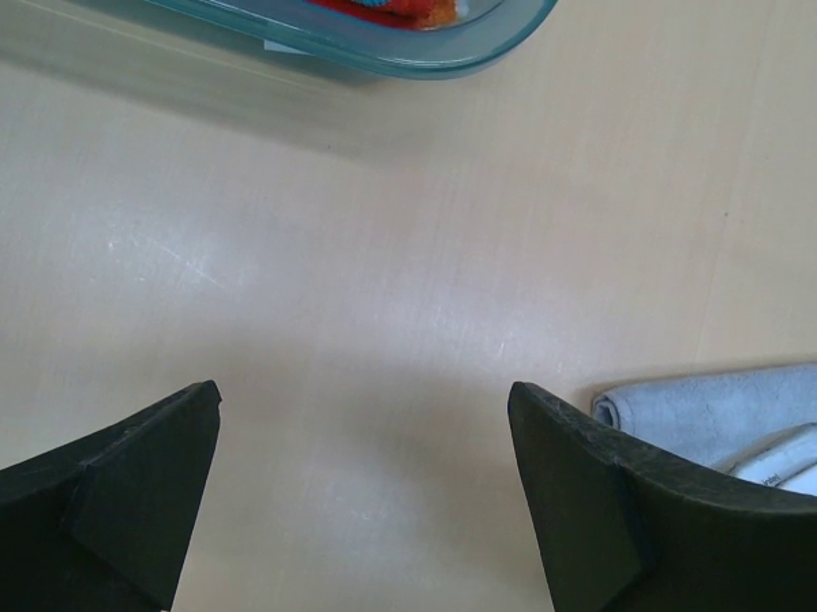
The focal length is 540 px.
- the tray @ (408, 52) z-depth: 0.197 meters
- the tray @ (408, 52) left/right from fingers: 0.015 meters right
